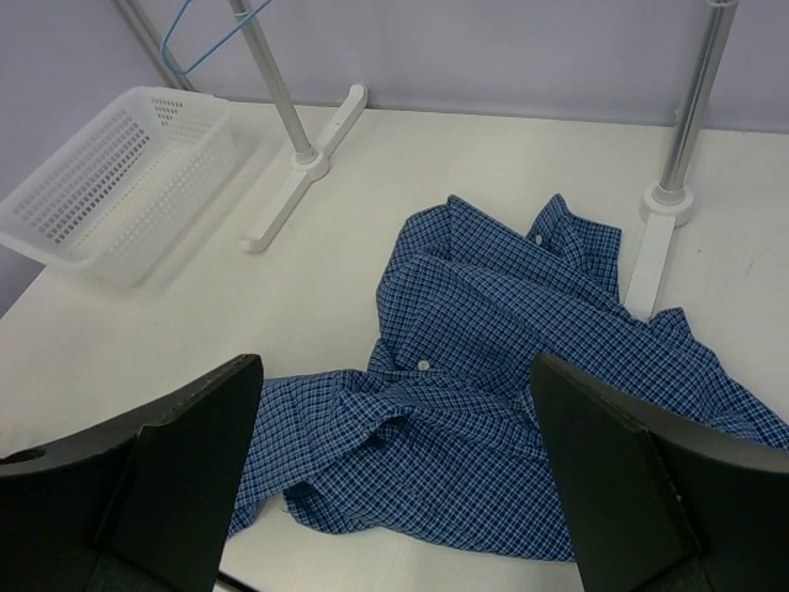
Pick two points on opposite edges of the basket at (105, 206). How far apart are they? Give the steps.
Real size ≈ 34.4 cm
Edge pixels: (47, 263), (221, 100)
Size in pixels = √((221 - 47)² + (263 - 100)²) = 238 px
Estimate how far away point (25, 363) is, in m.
0.683
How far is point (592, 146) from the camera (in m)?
0.677
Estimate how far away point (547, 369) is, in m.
0.135
